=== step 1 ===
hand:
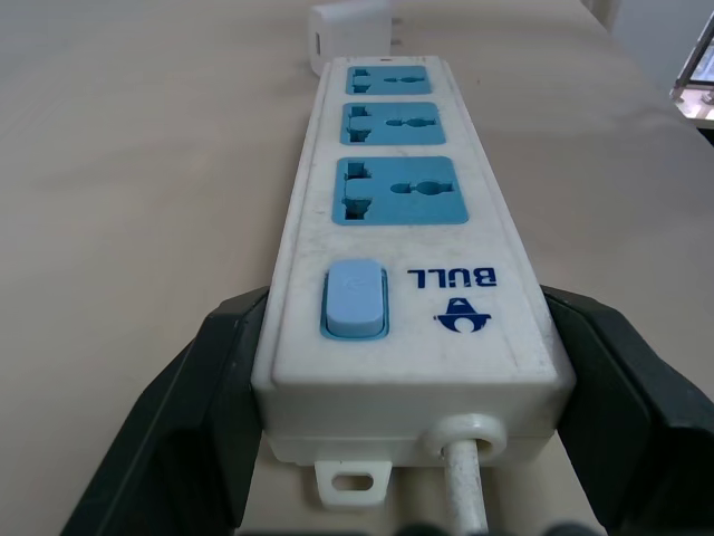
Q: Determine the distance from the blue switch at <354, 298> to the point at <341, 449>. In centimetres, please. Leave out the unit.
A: 3.1
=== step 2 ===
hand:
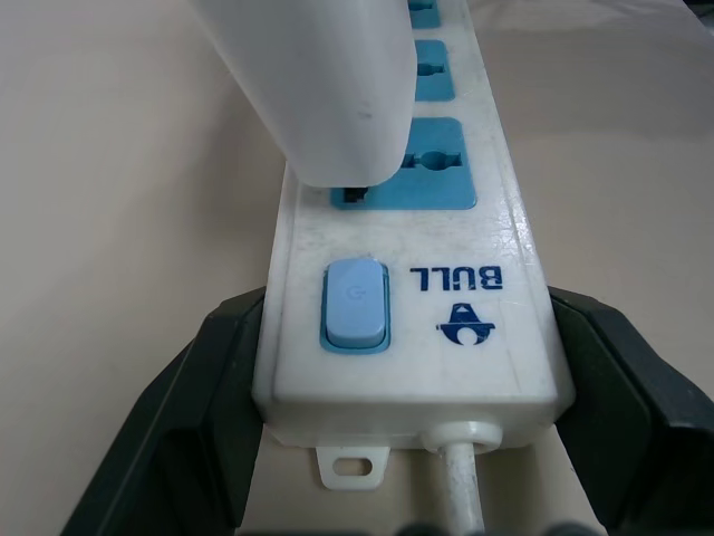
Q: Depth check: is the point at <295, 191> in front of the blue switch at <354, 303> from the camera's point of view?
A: No
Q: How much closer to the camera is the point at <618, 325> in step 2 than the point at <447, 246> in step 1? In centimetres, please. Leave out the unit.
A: 2.7
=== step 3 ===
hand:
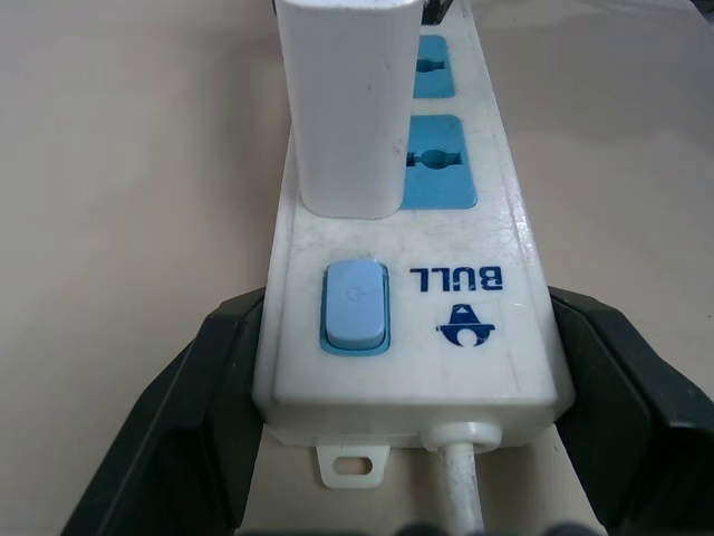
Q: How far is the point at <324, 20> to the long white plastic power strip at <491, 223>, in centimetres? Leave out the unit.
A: 5.4
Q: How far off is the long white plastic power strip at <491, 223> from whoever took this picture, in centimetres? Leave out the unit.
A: 9.7
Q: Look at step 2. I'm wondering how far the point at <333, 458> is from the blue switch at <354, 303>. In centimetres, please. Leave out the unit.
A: 3.5
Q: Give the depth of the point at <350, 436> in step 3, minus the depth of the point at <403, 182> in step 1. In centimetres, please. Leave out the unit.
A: -3.3
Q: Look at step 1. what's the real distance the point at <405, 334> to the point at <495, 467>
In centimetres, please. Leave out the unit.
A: 3.9
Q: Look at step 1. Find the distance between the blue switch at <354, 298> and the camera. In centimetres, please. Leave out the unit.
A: 8.3
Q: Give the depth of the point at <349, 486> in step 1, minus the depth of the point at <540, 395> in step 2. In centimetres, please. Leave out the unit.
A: 2.2
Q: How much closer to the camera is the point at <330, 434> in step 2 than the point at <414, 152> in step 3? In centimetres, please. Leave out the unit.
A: 2.3
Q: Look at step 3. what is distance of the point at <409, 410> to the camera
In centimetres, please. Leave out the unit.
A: 7.8
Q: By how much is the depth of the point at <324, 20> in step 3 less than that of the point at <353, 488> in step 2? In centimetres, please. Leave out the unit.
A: 2.4
